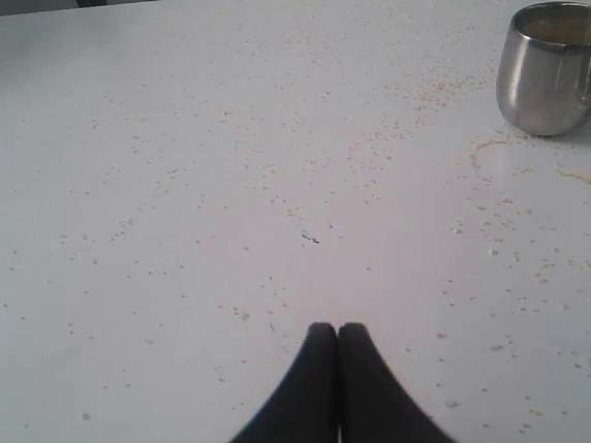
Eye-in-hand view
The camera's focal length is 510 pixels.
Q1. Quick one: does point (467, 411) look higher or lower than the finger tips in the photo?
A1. lower

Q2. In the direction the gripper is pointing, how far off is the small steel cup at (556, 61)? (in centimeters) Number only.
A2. 24.6

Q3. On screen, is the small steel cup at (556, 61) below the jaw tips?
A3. no

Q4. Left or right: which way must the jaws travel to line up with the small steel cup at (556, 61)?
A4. right

